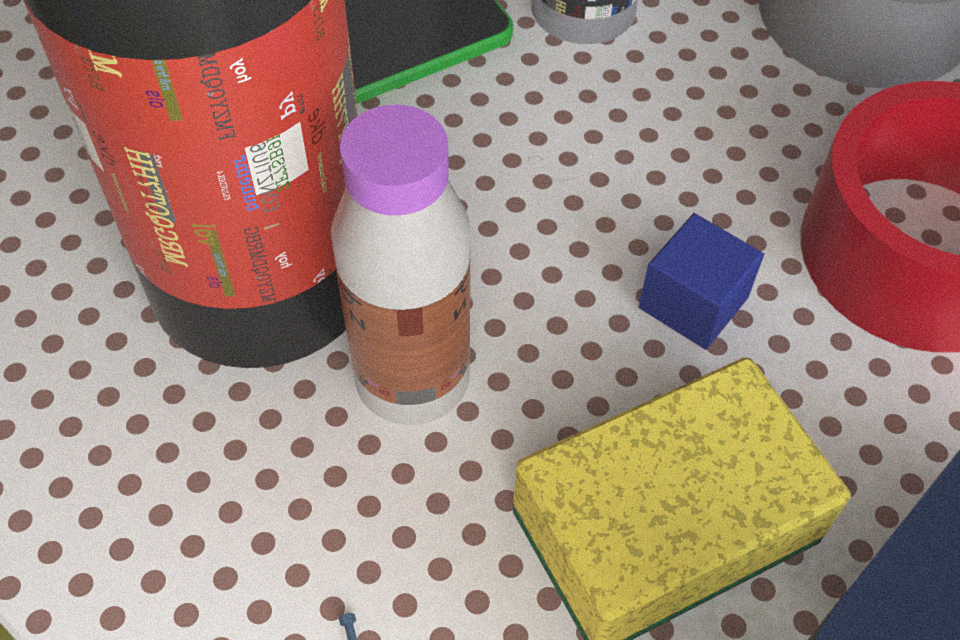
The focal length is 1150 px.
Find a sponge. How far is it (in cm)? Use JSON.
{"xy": [675, 502], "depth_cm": 35.6}
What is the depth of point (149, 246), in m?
0.372
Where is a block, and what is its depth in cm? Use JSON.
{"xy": [699, 280], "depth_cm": 41.1}
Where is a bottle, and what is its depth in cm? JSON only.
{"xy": [403, 266], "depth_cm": 33.5}
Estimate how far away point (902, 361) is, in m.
0.429
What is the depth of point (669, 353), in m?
0.430
